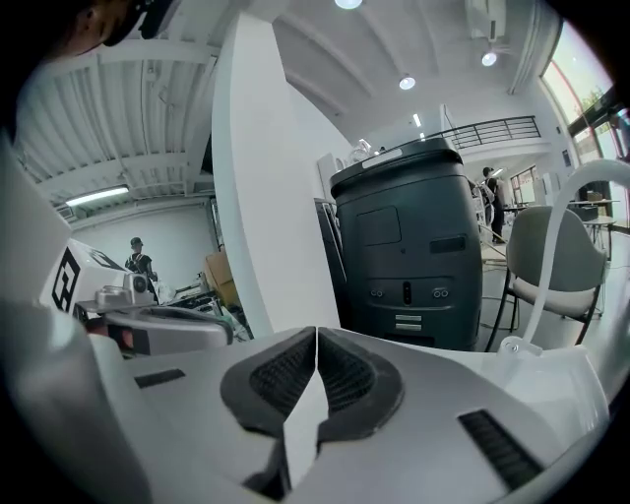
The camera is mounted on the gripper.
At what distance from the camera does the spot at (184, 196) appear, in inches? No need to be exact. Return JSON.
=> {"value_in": 98}
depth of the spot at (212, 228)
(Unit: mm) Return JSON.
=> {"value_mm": 1888}
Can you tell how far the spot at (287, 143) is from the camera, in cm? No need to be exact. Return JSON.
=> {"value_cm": 38}
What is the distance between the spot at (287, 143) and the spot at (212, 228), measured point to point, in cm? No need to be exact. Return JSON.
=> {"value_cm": 208}
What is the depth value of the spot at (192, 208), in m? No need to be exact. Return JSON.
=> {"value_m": 2.77}
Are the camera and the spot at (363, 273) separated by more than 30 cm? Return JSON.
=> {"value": true}
